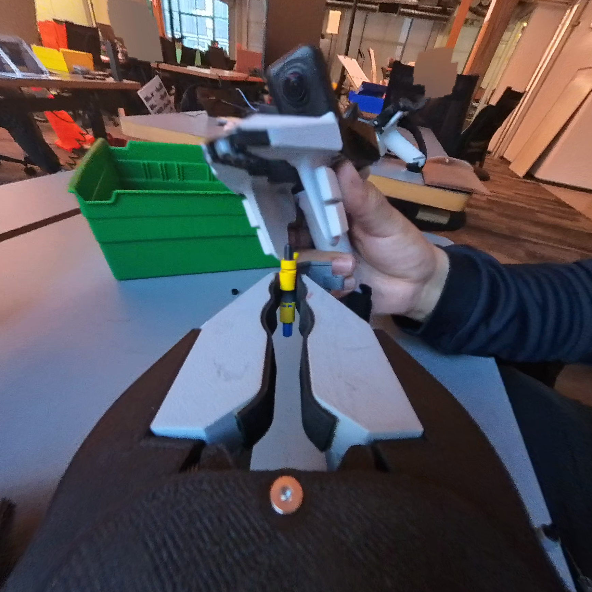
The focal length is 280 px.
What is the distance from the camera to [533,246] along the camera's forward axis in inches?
96.24

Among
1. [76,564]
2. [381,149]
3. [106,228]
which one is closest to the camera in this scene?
[76,564]

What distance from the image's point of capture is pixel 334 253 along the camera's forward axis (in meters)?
0.187

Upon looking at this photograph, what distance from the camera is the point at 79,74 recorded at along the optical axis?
5.550ft

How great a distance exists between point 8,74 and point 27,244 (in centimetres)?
165.7

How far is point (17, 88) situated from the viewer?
132.8cm

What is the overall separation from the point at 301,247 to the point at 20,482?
0.222 metres

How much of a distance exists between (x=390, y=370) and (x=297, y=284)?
6.1 centimetres

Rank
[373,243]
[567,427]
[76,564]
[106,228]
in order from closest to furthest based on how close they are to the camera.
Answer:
[76,564] < [373,243] < [106,228] < [567,427]

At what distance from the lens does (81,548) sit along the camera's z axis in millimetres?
42

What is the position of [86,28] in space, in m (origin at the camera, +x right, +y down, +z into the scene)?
(-2.338, -2.983, 3.104)

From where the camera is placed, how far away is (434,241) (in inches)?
20.92

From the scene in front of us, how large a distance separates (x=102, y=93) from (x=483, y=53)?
3.347 metres

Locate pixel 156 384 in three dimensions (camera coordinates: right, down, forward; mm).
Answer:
(-38, 24, 74)

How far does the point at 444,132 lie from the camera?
4.997 ft

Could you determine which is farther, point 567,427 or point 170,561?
point 567,427

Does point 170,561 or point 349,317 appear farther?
point 349,317

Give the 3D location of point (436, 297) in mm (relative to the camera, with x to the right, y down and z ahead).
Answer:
(129, 2, 257)

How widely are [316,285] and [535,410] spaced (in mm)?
373

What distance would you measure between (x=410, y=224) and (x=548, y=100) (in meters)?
7.123

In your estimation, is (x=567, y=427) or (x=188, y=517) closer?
(x=188, y=517)

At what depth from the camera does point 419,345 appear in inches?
11.80

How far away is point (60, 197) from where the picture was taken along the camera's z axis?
1.467 feet
